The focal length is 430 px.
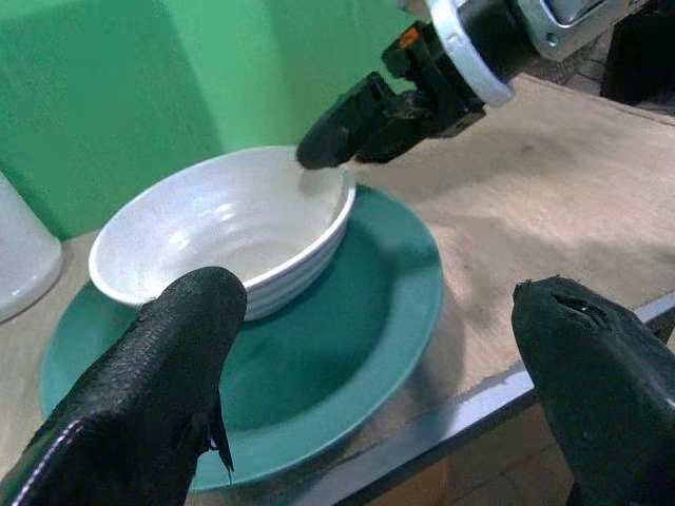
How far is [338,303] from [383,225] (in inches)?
2.41

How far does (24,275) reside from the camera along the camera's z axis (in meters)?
0.323

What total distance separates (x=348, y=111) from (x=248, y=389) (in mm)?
155

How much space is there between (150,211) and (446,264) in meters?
0.198

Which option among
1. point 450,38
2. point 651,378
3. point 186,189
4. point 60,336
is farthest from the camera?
point 186,189

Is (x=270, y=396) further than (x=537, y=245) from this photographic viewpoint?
No

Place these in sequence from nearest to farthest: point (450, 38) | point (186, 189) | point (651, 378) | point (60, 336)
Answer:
point (651, 378)
point (450, 38)
point (60, 336)
point (186, 189)

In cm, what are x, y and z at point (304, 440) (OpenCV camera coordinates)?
(-1.5, 7.7, 17.7)

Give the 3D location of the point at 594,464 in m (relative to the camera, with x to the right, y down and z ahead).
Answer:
(0.043, 0.035, 0.071)

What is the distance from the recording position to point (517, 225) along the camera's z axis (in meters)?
0.288

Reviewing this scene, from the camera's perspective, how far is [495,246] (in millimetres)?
276

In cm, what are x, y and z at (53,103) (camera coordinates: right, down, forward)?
(-23.2, -12.2, 34.6)

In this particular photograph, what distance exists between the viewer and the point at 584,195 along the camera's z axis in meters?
0.299

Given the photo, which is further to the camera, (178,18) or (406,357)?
(178,18)

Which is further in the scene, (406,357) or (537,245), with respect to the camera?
(537,245)

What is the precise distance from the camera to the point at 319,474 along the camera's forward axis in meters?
0.188

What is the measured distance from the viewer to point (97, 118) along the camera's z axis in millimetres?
363

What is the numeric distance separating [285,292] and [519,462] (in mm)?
803

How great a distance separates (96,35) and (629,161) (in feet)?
1.382

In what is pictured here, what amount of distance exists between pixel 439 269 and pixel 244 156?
0.167 meters

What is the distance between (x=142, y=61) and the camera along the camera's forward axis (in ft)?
1.167

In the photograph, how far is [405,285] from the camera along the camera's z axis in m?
0.239

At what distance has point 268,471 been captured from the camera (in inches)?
6.60
